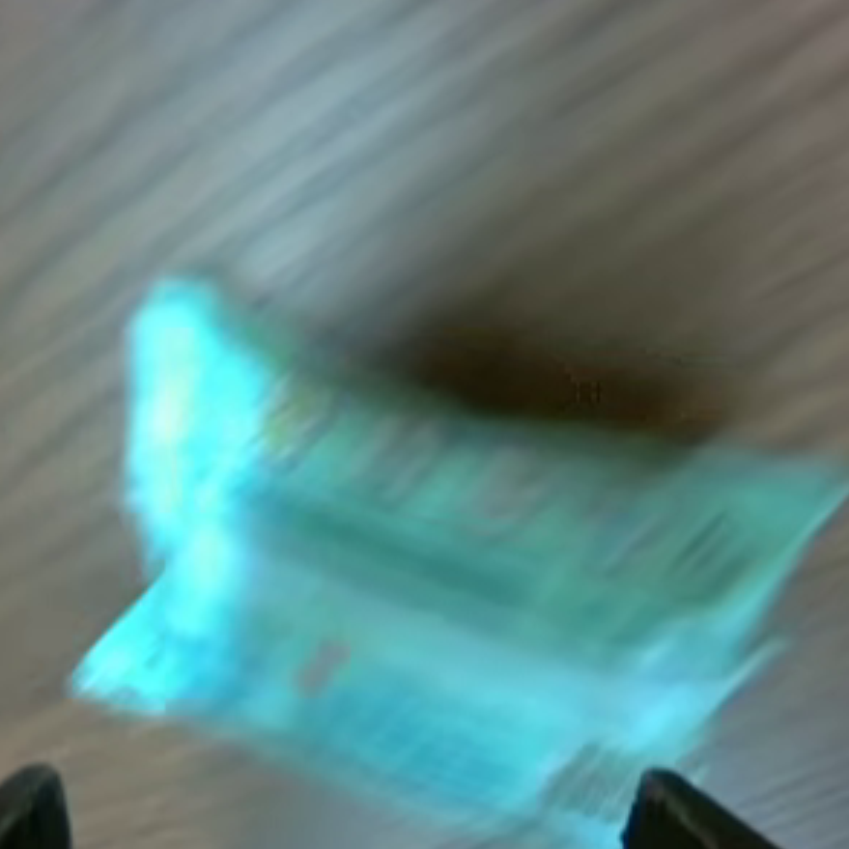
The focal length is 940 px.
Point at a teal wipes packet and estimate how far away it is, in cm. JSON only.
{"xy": [450, 609], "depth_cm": 17.1}
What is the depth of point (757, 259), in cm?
17.3
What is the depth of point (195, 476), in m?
0.191
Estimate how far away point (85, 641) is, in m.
0.203
